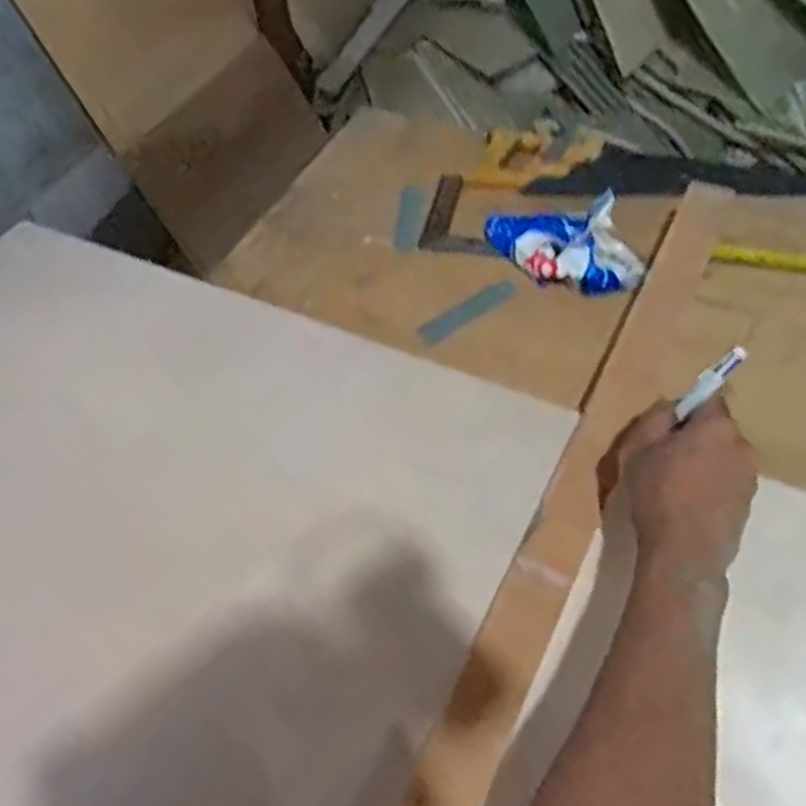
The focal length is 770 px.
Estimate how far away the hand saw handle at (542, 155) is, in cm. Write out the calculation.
Edges: (464, 183), (606, 140)
Physical size ~ 17.4 cm
Apparent size = sqrt((606 - 464)**2 + (183 - 140)**2) = 148 px
Depth = focal length * physical size / apparent size = 770 * 17.4 / 148 = 90.5 cm
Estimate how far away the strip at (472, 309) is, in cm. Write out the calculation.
Edges: (421, 339), (513, 283)
Physical size ~ 10.9 cm
Apparent size = sqrt((513 - 421)**2 + (339 - 283)**2) = 108 px
Depth = focal length * physical size / apparent size = 770 * 10.9 / 108 = 77.7 cm
